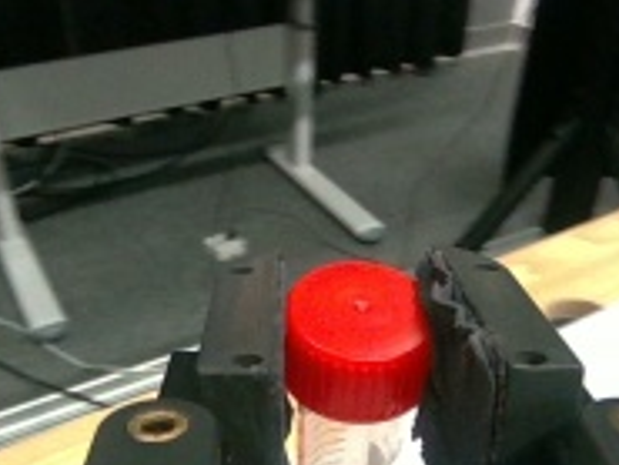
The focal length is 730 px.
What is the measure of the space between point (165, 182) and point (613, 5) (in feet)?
3.67

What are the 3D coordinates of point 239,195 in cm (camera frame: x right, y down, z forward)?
(-18.0, -9.1, 186.5)

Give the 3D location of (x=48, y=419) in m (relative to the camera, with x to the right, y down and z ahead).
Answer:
(-0.438, 0.314, 1.185)

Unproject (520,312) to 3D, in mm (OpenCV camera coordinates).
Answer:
(24, 9, 83)

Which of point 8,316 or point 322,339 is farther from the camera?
point 8,316

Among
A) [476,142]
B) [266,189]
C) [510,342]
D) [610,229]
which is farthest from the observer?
[476,142]

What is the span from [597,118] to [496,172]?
1.588ft

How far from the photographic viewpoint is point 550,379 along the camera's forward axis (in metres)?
0.07

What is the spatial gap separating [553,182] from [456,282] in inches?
65.05

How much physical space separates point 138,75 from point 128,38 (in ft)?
0.97

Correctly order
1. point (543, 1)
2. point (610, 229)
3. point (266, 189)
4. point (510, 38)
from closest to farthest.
1. point (610, 229)
2. point (543, 1)
3. point (266, 189)
4. point (510, 38)

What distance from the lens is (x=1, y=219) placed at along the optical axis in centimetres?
156.5

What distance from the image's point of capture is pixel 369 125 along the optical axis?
2.27 m

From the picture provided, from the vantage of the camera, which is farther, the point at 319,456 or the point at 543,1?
the point at 543,1

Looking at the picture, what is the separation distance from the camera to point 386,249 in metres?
1.66

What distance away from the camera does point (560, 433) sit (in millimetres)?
74

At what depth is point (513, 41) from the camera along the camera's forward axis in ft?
9.57

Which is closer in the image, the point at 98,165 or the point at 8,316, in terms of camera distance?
the point at 8,316

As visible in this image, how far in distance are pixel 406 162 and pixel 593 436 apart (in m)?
2.00

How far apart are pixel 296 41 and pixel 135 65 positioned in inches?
14.85

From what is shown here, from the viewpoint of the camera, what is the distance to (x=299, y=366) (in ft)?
0.29

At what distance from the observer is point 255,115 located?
231.5cm

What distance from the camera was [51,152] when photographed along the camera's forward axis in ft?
6.45
